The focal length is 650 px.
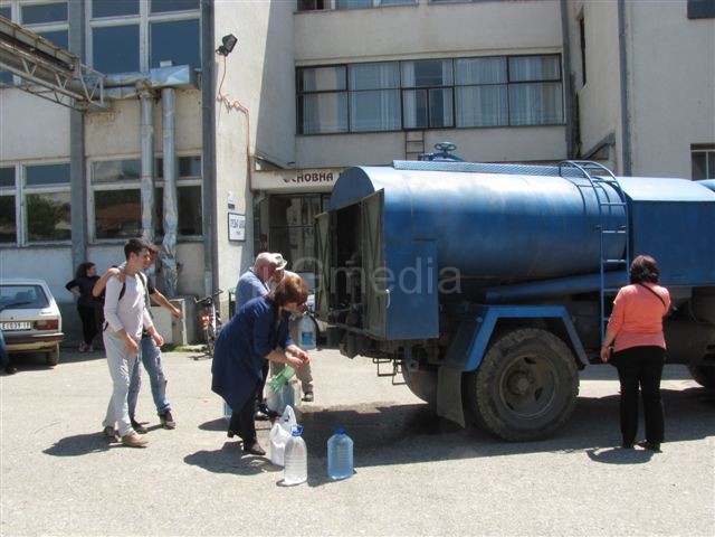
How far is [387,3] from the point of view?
18.0 m

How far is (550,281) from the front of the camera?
647 cm

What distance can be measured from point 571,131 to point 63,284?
13039 mm

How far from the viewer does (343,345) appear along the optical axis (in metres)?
6.96

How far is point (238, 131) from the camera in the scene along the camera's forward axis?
14.2 meters

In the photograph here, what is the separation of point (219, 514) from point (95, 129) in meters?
11.4

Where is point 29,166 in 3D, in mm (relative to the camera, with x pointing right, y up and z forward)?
(-7260, 2263, 14398)

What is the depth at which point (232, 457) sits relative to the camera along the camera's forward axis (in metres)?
5.68

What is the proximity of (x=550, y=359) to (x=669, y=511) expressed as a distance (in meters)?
1.90

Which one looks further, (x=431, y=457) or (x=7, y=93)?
(x=7, y=93)

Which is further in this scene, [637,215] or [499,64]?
[499,64]

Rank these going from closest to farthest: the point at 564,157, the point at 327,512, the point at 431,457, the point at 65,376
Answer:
the point at 327,512 < the point at 431,457 < the point at 65,376 < the point at 564,157

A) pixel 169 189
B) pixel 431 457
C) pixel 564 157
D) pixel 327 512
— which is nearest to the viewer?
pixel 327 512

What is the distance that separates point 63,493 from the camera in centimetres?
481

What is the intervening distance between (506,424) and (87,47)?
12381 mm

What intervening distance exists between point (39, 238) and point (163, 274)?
3.46m

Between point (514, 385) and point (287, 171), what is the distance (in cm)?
941

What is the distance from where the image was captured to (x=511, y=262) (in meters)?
6.26

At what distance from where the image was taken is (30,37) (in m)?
11.0

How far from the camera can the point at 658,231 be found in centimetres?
654

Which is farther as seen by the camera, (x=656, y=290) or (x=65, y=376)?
(x=65, y=376)

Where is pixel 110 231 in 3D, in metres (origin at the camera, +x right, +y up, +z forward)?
(-5.29, 0.80, 13.89)

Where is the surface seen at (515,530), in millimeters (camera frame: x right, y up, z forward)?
(984, -1630, 4047)
